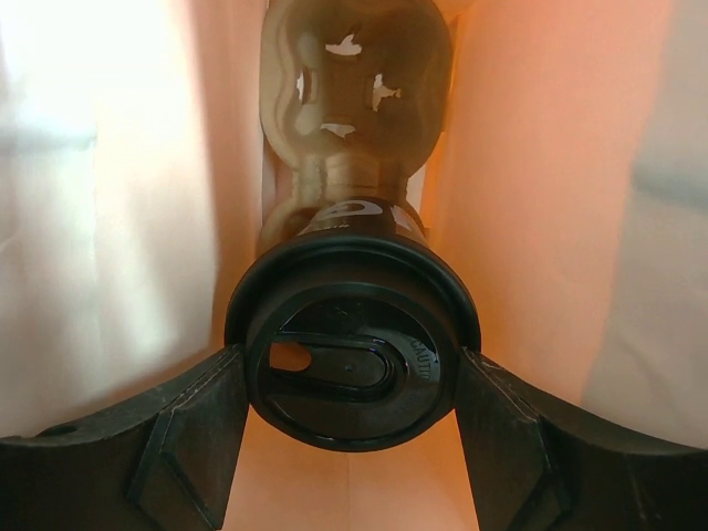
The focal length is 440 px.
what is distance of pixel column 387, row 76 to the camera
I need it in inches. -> Around 7.7 inches
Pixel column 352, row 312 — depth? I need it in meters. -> Around 0.131 meters
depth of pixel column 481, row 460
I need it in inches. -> Around 3.4 inches
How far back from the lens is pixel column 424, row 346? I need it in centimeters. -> Around 13.2 centimeters
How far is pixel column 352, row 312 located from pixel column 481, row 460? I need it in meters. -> Around 0.057 meters
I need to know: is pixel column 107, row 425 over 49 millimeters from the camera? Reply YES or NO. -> YES
